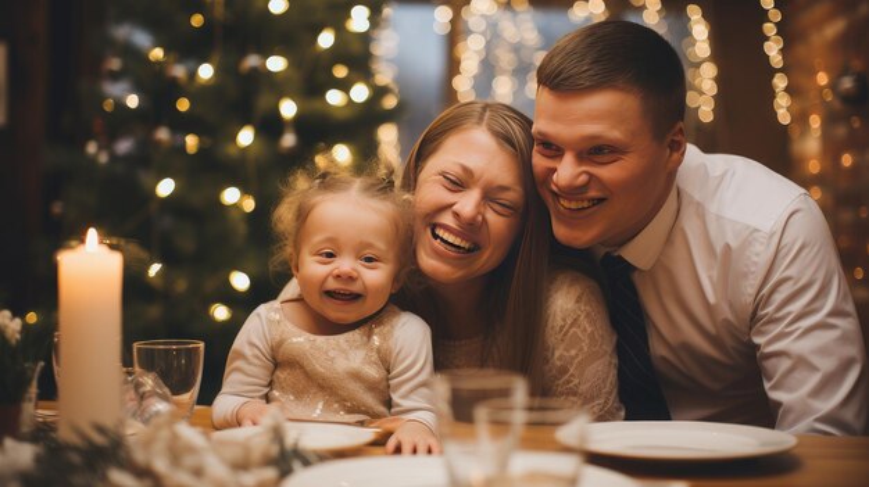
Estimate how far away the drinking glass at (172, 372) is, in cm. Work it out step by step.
Edge pixels: (185, 339), (185, 417)
Physical span ≈ 11.5 cm
Apparent span = 417 - 339 = 78 px
Focal length ≈ 880 px
Depth = focal length × physical span / apparent span = 880 × 11.5 / 78 = 129.7 cm
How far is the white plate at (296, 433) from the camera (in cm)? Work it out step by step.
Edge pixels: (215, 432), (374, 440)
Physical span ≈ 22.5 cm
Apparent span = √((374 - 215)² + (440 - 432)²) = 159 px
Depth = focal length × physical span / apparent span = 880 × 22.5 / 159 = 124.5 cm
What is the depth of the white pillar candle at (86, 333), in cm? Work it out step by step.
Edge pixels: (89, 228), (90, 433)
Physical span ≈ 23.9 cm
Apparent span = √((90 - 89)² + (433 - 228)²) = 205 px
Depth = focal length × physical span / apparent span = 880 × 23.9 / 205 = 102.6 cm
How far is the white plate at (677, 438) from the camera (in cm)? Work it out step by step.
Edge pixels: (585, 442), (796, 442)
Physical span ≈ 29.6 cm
Apparent span = 796 - 585 = 211 px
Depth = focal length × physical span / apparent span = 880 × 29.6 / 211 = 123.5 cm
